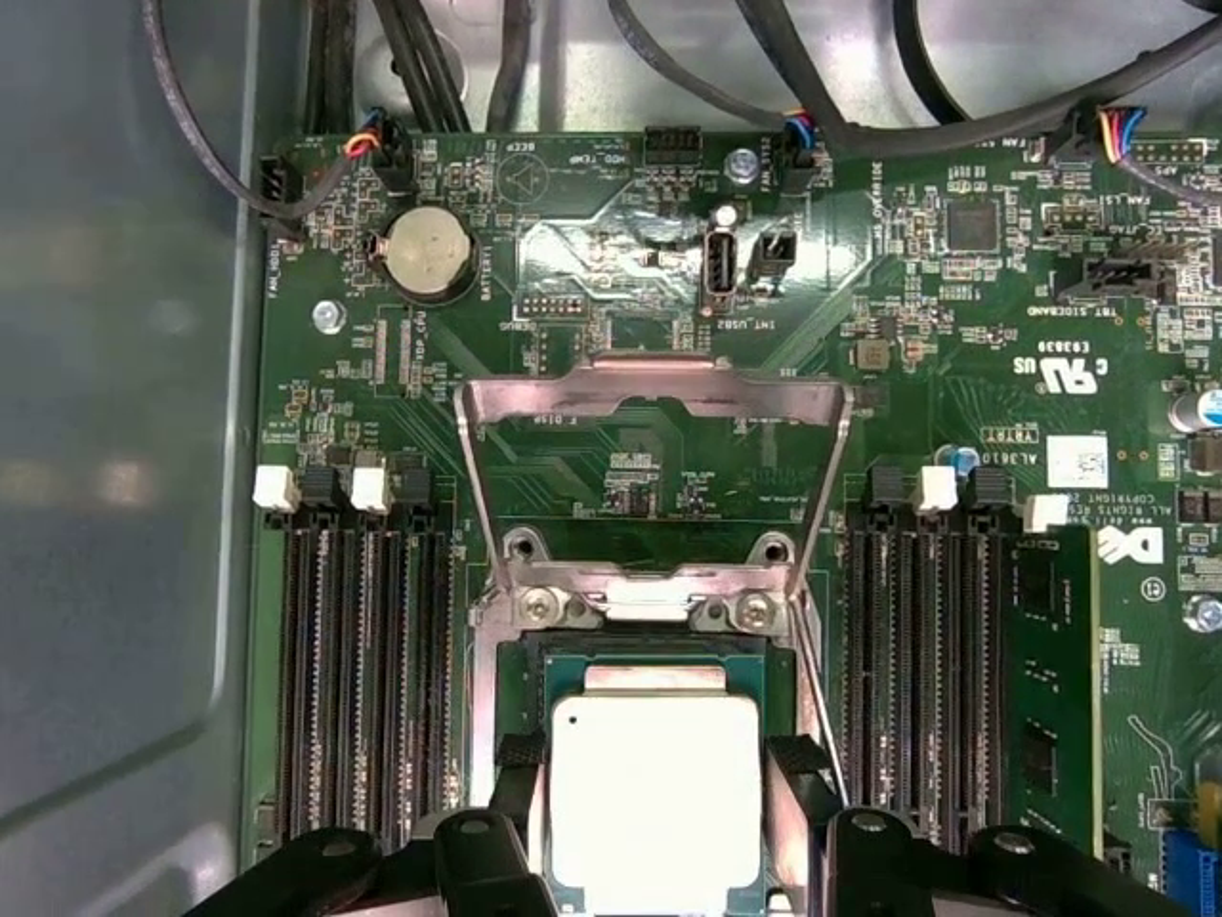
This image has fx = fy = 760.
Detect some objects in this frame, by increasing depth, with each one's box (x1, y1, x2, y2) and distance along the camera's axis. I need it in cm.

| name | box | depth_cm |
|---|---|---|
| black cable | [737, 0, 1222, 159] | 13.2 |
| black cable | [141, 0, 355, 222] | 14.2 |
| black cable | [1115, 157, 1222, 208] | 15.2 |
| green motherboard | [246, 128, 1222, 886] | 15.5 |
| metal CPU socket bracket | [454, 355, 853, 804] | 16.2 |
| black memory slot | [894, 533, 922, 820] | 16.2 |
| black memory slot | [842, 516, 873, 804] | 16.2 |
| black memory slot | [869, 527, 895, 808] | 16.3 |
| black memory slot | [374, 533, 411, 850] | 16.6 |
| black memory slot | [334, 529, 363, 827] | 16.7 |
| black memory slot | [275, 529, 311, 842] | 16.8 |
| silver coin cell battery | [370, 206, 477, 304] | 16.8 |
| black cable | [892, 0, 968, 124] | 17.6 |
| black cable | [372, 0, 445, 132] | 18.6 |
| black cable | [399, 0, 472, 132] | 18.7 |
| black cable | [485, 0, 531, 132] | 18.9 |
| black cable | [304, 0, 330, 134] | 19.0 |
| black cable | [325, 0, 355, 134] | 19.3 |

